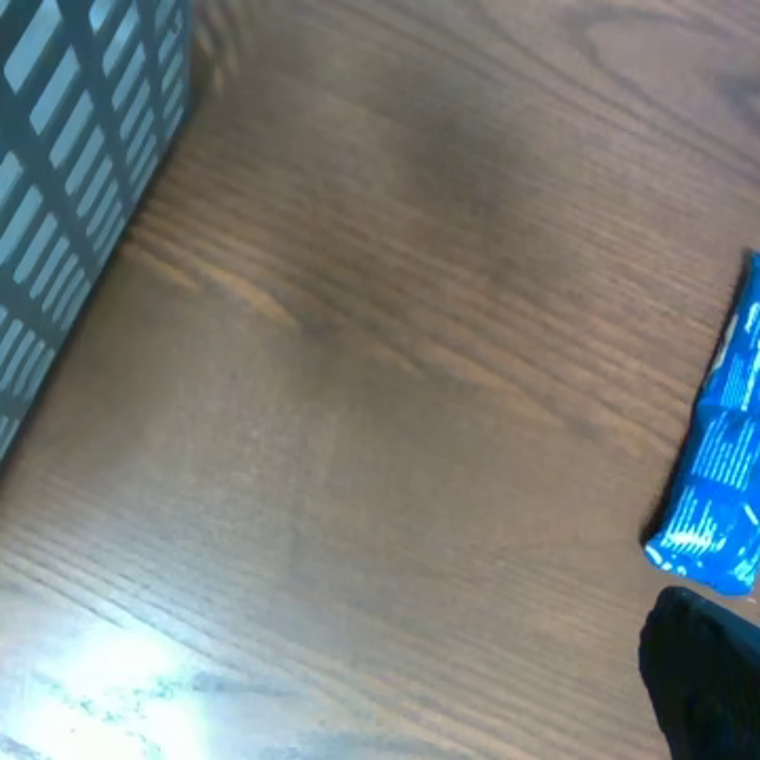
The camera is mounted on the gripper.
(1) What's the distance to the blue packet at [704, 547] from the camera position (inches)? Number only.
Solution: 14.3
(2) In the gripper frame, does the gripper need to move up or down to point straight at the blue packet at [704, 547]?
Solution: down
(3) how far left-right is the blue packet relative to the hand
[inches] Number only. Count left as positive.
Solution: -8.2
